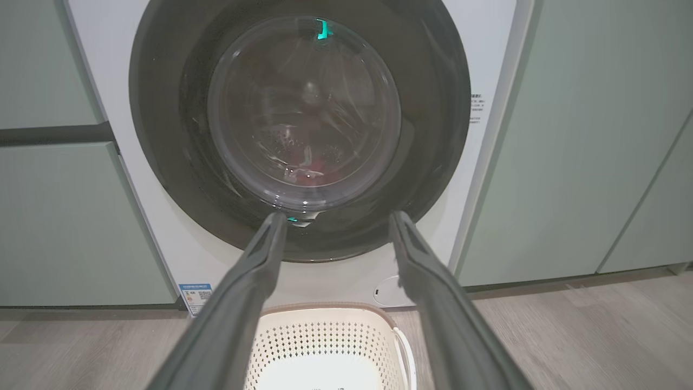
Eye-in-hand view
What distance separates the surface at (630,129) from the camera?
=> about 18.9 in
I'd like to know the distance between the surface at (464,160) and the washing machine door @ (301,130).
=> about 11.3 in
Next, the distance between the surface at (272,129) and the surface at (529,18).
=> about 16.6 in
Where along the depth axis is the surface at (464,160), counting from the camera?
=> about 18.4 in
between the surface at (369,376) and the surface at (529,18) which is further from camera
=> the surface at (369,376)
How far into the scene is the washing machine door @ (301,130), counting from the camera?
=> about 17.7 in
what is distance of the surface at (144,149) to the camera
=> about 14.9 in
